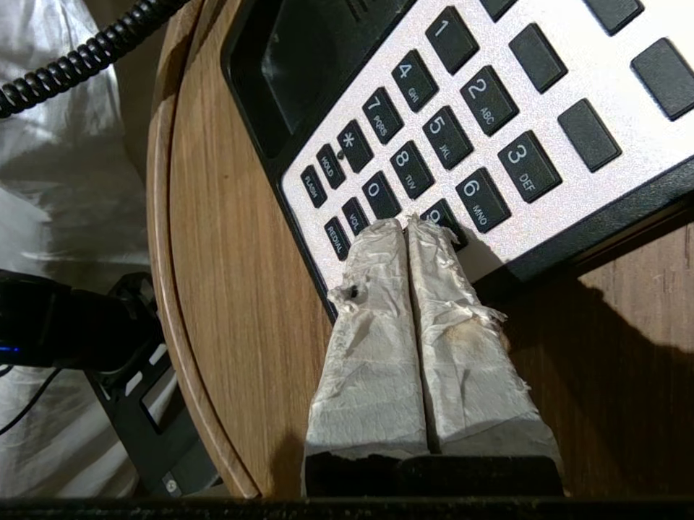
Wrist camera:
How much distance separates the camera from the keypad at <448, 137>? Say it as you would aloud. Five inches.
I'd like the distance from the camera to the spot at <202, 295>. Say it as you would aloud. Twelve inches.
What depth does the camera see the spot at <3, 411> at? Say it as you would aloud. Twenty-six inches.
How far away does the spot at <302, 67> sit from the point where this was shot? Say it as you would aloud. Eight inches.
